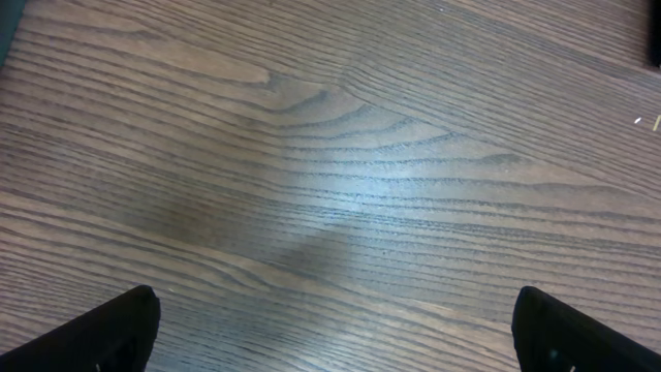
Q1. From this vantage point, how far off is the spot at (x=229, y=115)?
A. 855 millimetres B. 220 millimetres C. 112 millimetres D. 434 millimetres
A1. B

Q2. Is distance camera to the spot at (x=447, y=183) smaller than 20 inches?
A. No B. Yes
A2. B

